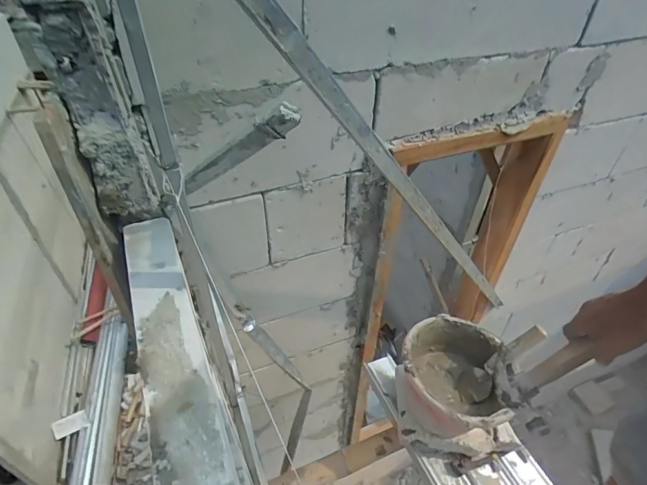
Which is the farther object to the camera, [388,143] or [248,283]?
[248,283]

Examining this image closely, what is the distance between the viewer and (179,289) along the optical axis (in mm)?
578

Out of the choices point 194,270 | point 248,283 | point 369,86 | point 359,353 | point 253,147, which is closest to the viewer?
point 253,147

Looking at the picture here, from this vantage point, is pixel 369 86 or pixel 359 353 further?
pixel 359 353

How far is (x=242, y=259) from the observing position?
902mm

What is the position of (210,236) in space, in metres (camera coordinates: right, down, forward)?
(-0.229, -0.013, 0.829)

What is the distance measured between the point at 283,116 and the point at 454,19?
0.465 m

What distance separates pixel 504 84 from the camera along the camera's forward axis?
2.843 feet

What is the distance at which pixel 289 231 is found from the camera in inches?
35.07

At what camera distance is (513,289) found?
153.1 centimetres

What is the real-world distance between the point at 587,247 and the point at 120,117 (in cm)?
163.0

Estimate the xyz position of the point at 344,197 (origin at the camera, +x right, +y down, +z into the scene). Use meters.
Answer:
(0.046, -0.100, 0.894)

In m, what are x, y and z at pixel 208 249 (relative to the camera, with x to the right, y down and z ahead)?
(-0.240, 0.014, 0.848)

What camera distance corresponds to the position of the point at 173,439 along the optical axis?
0.423 meters

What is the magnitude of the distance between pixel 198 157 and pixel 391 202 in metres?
0.439

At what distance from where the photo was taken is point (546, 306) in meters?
1.791

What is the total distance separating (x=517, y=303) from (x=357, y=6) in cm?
135.8

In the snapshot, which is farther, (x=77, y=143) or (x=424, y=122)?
(x=424, y=122)

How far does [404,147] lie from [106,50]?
553 mm

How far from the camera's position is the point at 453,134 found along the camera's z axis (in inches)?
34.89

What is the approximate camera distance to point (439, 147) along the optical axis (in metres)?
0.881

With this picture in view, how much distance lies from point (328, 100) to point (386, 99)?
0.829 ft

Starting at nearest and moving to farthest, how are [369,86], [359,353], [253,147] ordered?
[253,147] < [369,86] < [359,353]
